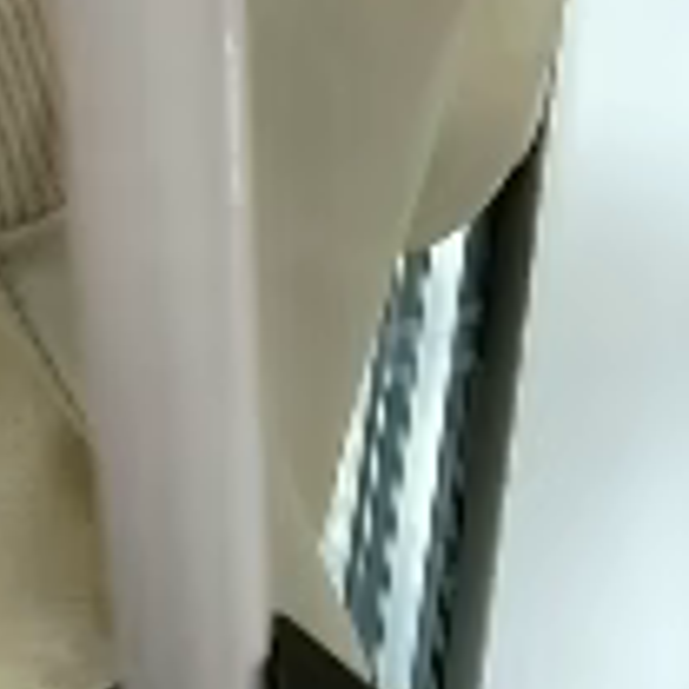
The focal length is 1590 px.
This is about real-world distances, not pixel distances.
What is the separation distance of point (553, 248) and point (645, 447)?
0.046 metres

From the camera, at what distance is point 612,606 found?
1.086ft

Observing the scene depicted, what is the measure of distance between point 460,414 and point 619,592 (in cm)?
5.0

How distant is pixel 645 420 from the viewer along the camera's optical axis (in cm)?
33.9

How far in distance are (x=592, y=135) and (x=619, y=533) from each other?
0.083 metres

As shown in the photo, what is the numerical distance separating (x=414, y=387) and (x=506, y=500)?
1.17 inches

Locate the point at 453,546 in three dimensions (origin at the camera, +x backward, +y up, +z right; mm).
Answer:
(-322, -41, 22)

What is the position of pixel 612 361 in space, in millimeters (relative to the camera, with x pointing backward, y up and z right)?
(-337, -4, 55)

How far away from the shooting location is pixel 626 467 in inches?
13.21

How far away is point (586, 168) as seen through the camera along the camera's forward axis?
0.340m

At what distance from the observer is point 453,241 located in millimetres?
331

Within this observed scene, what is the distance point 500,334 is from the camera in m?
0.330

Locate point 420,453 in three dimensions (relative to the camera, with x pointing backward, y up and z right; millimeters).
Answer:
(-321, -22, 15)

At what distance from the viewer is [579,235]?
0.338 meters

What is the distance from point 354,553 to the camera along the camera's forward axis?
0.314 metres

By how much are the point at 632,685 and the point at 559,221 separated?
3.81 inches

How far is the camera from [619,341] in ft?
1.111
